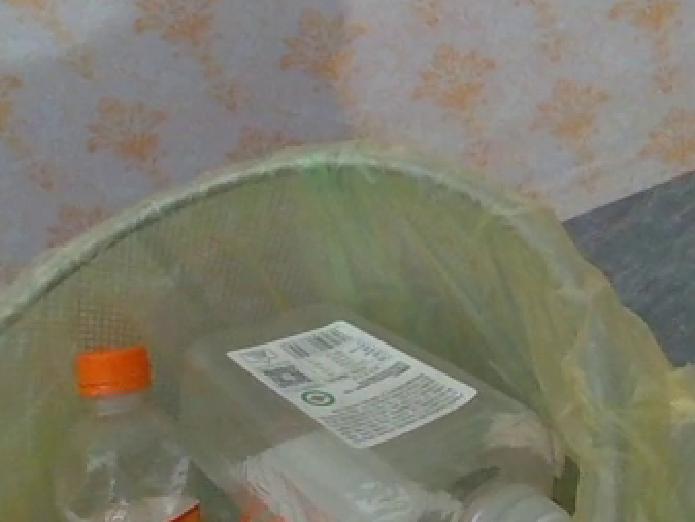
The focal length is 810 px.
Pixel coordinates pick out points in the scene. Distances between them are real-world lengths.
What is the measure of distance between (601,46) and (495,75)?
7.4 centimetres

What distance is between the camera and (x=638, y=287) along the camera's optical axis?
1.865ft

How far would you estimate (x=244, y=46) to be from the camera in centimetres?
50.4

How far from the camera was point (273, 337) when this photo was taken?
352 millimetres

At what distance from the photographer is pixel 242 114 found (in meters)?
0.54

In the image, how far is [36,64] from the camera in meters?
0.49

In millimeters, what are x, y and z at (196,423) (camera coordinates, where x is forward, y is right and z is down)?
(341, -62, 66)

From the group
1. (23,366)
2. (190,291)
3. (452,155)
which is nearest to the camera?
(23,366)

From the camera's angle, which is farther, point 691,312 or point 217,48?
point 691,312

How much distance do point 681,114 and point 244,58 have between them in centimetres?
32.2

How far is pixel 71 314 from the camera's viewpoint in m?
0.34

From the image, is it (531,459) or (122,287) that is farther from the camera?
(122,287)

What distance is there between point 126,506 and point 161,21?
0.29 meters

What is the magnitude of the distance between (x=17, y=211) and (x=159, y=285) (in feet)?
0.85

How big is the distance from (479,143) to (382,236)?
26.9 cm

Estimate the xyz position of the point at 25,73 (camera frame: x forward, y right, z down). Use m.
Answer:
(0.496, -0.203, -0.118)

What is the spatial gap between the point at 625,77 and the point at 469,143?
0.391 feet

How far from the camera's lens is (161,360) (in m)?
0.37

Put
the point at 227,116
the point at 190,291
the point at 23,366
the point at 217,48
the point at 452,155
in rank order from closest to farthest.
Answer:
the point at 23,366 → the point at 190,291 → the point at 217,48 → the point at 227,116 → the point at 452,155

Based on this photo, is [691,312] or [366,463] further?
[691,312]

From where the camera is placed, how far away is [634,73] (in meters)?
0.56

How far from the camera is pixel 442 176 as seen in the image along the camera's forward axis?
291 millimetres

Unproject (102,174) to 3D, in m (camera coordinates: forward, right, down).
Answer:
(0.554, -0.170, -0.061)
